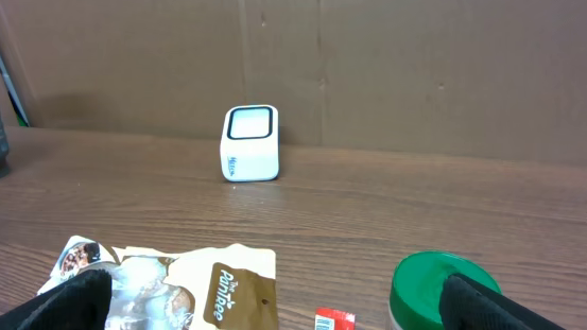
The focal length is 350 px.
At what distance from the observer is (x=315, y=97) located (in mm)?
622

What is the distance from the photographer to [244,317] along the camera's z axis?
0.294 m

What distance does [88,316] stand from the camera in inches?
3.27

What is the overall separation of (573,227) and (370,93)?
32.5cm

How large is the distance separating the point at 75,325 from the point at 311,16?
567 millimetres

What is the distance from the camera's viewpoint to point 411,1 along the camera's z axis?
1.677ft

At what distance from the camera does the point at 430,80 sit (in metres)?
0.550

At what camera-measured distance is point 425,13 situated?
1.680 feet

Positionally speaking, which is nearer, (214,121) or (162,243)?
(162,243)

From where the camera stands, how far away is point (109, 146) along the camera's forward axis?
717 millimetres

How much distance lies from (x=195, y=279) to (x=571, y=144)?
0.563 meters

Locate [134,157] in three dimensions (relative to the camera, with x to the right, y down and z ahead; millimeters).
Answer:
(-310, -15, 655)

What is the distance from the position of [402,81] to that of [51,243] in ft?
1.825

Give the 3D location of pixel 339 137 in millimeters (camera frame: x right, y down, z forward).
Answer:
(84, -51, 641)

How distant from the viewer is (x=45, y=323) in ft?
0.222

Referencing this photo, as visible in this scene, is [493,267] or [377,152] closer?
[493,267]

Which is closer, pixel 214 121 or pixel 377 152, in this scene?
pixel 377 152

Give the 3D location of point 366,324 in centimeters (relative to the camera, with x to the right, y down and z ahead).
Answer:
(6.3, 13.7, 29.9)

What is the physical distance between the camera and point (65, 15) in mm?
730

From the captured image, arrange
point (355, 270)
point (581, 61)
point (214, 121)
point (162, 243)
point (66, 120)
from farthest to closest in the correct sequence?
point (66, 120)
point (214, 121)
point (581, 61)
point (162, 243)
point (355, 270)

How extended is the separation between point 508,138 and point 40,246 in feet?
2.238

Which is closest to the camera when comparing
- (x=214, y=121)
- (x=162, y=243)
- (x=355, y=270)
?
(x=355, y=270)

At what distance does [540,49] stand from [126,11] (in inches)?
28.22
